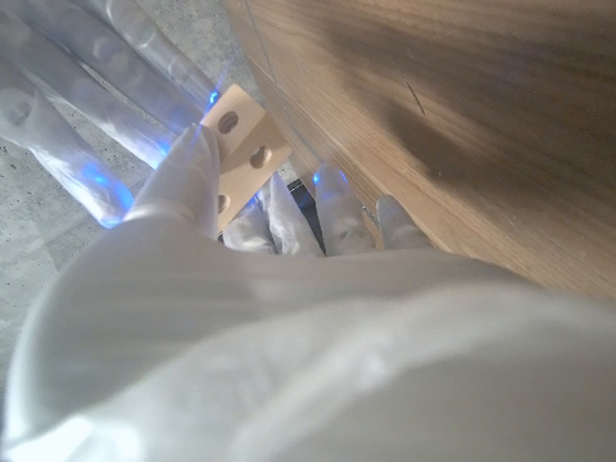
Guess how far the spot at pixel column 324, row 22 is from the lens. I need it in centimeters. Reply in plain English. Somewhere near 24 centimetres.
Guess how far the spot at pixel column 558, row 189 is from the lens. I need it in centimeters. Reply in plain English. Somewhere near 12 centimetres.
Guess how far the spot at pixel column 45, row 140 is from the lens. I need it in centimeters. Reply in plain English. Somewhere near 13 centimetres.
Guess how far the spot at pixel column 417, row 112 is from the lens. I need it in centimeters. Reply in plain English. Somewhere near 19 centimetres.
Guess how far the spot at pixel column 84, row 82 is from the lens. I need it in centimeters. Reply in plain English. Somewhere near 15 centimetres.
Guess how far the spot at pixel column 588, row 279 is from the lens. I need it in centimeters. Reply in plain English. Somewhere near 13 centimetres.
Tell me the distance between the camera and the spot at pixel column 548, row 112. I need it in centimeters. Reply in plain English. Depth: 11 centimetres.
